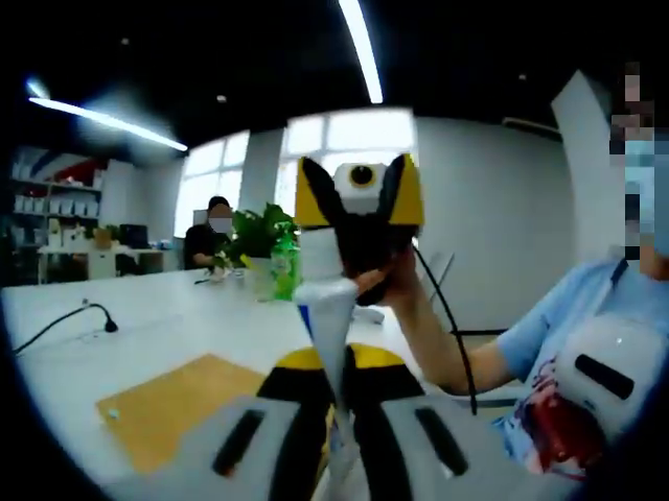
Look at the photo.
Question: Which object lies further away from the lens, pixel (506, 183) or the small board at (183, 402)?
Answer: pixel (506, 183)

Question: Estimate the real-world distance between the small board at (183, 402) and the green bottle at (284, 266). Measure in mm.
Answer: 567

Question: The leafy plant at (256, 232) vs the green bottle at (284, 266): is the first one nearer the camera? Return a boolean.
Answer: False

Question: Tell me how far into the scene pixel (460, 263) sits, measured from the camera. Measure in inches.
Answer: 83.4

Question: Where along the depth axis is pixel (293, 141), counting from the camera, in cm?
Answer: 267.3

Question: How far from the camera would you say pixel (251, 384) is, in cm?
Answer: 20.6

